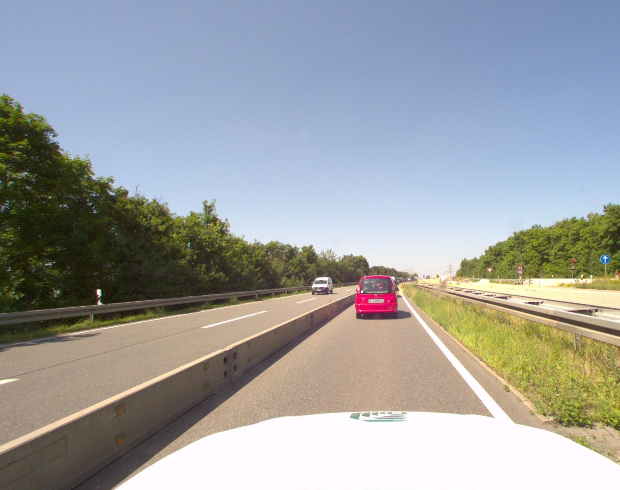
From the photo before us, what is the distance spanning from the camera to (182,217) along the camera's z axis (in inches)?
1104

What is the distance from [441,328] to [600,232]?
49.6 meters

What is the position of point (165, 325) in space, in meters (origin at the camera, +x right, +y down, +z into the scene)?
(-4.99, 2.89, 13.56)

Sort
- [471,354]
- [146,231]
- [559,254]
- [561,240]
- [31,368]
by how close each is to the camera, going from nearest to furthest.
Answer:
1. [471,354]
2. [31,368]
3. [146,231]
4. [559,254]
5. [561,240]

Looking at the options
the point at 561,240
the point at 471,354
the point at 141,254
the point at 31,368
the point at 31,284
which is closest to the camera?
the point at 471,354

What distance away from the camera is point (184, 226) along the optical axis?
26.7 meters

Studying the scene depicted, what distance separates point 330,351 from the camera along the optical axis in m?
7.41

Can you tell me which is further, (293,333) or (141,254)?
(141,254)

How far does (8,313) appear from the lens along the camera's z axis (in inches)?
443

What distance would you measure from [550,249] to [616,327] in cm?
6933

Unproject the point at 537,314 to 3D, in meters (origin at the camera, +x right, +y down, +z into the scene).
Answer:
(4.05, 1.19, 5.56)

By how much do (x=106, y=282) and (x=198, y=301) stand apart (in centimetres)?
422

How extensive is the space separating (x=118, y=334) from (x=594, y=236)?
54.7 metres

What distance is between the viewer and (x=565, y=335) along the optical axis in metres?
5.60

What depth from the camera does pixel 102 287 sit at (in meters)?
18.7

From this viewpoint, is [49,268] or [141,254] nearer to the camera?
[49,268]

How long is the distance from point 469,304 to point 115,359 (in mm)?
10550

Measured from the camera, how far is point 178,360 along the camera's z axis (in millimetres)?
7122

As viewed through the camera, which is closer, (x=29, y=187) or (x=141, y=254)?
(x=29, y=187)

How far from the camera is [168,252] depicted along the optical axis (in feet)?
77.3

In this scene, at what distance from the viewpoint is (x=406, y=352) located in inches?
266

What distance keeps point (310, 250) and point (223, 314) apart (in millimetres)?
50893

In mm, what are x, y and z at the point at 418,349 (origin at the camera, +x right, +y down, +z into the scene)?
(2333, 2185, 7043)
